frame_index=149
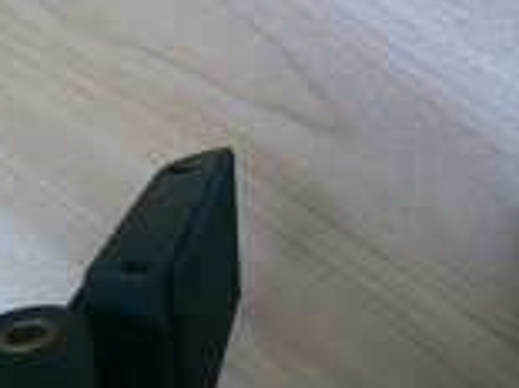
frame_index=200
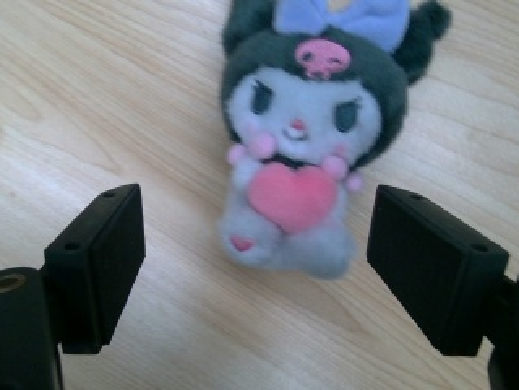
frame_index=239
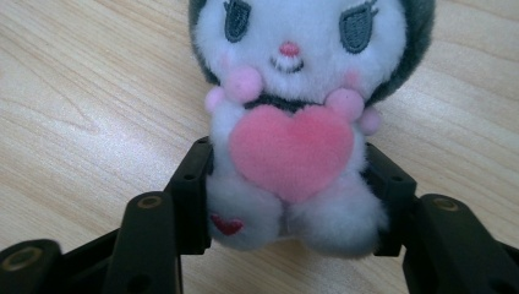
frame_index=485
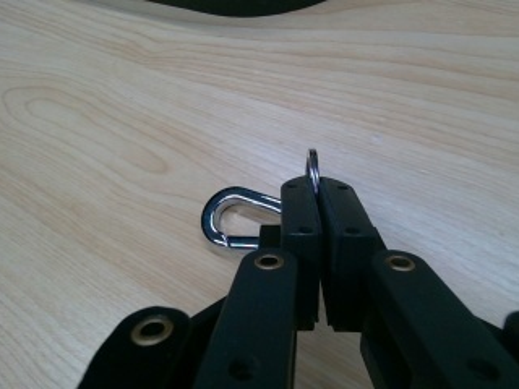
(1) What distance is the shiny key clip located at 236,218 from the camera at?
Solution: 13.3 cm
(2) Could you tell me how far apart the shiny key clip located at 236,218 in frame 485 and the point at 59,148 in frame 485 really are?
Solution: 10.0 cm
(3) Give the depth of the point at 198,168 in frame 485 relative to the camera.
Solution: 14.8 cm
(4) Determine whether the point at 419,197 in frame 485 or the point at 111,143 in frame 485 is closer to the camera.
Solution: the point at 419,197 in frame 485
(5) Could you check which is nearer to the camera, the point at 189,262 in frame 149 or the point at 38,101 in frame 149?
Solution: the point at 189,262 in frame 149
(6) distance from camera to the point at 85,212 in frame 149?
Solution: 12.3 cm
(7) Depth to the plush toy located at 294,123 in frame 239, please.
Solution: 6.3 cm
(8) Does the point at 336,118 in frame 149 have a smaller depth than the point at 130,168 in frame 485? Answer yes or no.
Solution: yes
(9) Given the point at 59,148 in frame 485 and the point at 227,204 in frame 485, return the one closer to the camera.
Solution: the point at 227,204 in frame 485
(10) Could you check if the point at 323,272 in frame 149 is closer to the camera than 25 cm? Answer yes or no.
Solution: yes
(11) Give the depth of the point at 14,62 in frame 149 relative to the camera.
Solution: 13.1 cm
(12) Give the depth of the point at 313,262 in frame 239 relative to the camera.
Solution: 11.8 cm
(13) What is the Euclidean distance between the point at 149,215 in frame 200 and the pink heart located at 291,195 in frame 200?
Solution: 8.1 cm
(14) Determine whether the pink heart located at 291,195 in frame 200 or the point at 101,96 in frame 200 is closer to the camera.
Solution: the pink heart located at 291,195 in frame 200
